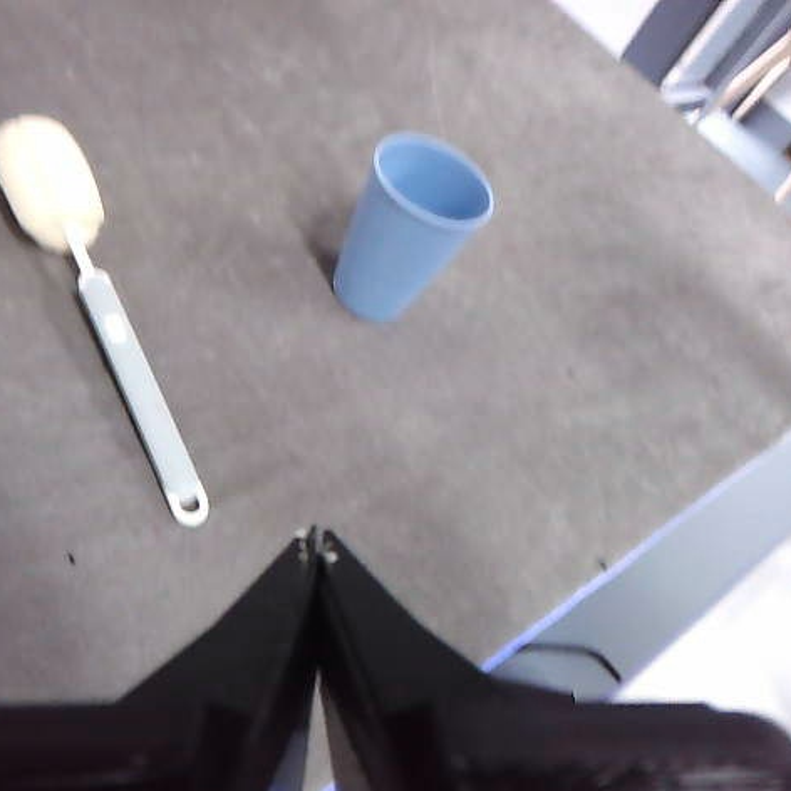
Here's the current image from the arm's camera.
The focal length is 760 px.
In image coordinates, must the cup at 382,243 move up or down to reach the handle at 133,376?
A) up
B) down
-> B) down
Toward the cup at 382,243: must the handle at 133,376 shift left or right in the frame?
A) right
B) left
-> A) right
Would the gripper's fingertips stop short of the cup at 382,243 on a forward move of 25 cm?
A) No
B) Yes
-> B) Yes
